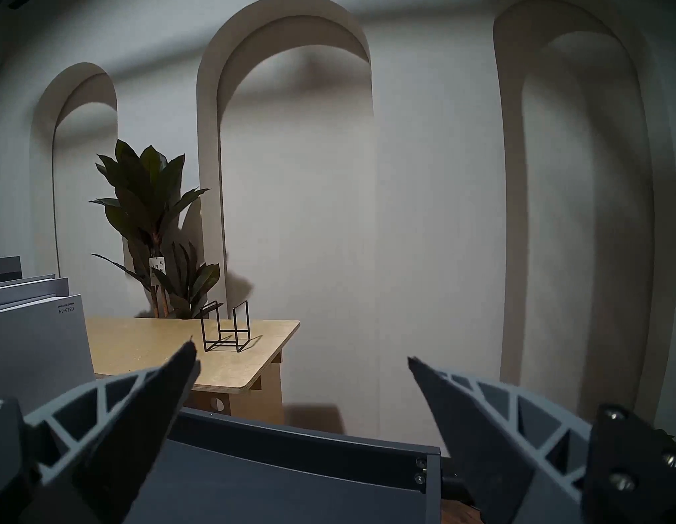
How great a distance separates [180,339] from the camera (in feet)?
3.534

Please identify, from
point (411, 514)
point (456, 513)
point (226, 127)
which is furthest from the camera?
point (226, 127)

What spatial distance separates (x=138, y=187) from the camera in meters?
1.224

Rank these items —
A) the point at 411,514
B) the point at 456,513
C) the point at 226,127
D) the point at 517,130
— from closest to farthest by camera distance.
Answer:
1. the point at 411,514
2. the point at 456,513
3. the point at 517,130
4. the point at 226,127

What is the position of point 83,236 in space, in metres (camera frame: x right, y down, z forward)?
(-1.587, -0.173, 1.787)

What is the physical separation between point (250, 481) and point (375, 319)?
1.244 m

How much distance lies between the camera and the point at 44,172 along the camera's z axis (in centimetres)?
172.7

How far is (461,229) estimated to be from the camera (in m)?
1.276

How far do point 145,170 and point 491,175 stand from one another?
1359 millimetres

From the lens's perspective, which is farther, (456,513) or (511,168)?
(511,168)

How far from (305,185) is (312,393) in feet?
3.473

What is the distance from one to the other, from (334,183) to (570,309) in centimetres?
121.8

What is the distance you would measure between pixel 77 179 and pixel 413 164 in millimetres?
1990

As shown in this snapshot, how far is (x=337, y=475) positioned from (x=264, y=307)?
1357 mm

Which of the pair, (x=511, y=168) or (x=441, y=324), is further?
(x=511, y=168)

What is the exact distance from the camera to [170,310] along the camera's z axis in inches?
55.61

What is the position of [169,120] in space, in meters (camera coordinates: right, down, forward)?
(-0.794, -0.684, 1.435)

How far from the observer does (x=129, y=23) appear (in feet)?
4.698

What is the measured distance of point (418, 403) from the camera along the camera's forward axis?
135.0 cm

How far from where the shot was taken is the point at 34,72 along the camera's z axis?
155.2cm

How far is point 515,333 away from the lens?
1447 mm

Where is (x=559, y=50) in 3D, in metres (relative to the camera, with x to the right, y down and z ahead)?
(1.024, -0.966, 1.317)
